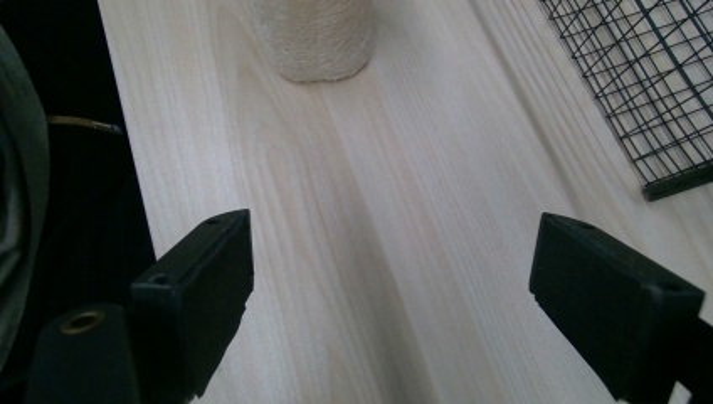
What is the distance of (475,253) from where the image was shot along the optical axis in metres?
0.178

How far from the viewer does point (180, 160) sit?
0.191m

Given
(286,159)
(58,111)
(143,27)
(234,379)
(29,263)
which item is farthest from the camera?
(58,111)

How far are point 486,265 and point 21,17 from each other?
424 millimetres

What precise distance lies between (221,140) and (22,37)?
0.875 feet

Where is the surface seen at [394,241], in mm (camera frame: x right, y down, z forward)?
(19, 19, 180)

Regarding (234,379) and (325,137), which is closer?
(234,379)

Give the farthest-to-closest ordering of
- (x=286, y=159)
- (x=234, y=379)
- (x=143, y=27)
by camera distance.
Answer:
(x=143, y=27), (x=286, y=159), (x=234, y=379)

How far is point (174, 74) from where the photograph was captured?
7.99 inches

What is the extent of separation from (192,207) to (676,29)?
28.4cm

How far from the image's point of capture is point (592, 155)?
0.621 feet

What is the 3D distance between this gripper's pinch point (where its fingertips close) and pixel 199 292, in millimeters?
58

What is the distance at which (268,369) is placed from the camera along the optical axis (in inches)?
6.55

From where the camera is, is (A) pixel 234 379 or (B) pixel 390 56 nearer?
(A) pixel 234 379

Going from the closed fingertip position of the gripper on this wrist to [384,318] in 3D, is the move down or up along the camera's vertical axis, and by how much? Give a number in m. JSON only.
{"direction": "down", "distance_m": 0.046}

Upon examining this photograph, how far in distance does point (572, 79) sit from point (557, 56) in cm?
1.6

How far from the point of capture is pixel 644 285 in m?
0.064

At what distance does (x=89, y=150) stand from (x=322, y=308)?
26.4cm

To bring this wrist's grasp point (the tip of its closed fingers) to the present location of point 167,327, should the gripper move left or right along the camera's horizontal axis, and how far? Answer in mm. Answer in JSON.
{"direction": "left", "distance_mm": 42}

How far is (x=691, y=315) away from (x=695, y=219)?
16.3cm

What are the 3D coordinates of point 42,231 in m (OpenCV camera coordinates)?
(-0.227, 0.021, 0.264)

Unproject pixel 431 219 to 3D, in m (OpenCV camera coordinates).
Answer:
(0.038, 0.008, 0.182)

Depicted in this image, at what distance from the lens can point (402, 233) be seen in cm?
18.1

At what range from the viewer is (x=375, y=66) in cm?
20.3

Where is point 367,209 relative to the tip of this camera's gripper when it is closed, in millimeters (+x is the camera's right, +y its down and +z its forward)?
(-3, -5, 71)

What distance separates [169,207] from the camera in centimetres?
18.5

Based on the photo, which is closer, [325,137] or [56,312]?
[325,137]
